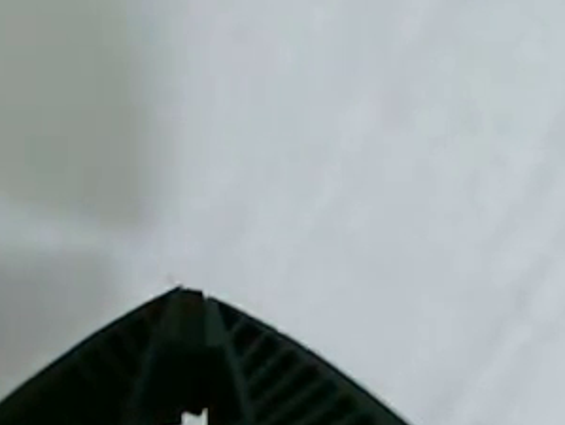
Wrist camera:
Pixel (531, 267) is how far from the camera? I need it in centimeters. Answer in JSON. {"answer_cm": 14.0}
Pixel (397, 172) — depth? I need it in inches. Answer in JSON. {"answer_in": 5.1}
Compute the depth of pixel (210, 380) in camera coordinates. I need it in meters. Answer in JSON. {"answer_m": 0.117}
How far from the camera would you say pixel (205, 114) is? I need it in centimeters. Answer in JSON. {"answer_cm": 12.2}
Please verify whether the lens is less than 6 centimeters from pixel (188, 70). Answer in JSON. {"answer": false}
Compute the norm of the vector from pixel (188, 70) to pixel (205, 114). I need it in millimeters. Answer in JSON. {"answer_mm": 7}
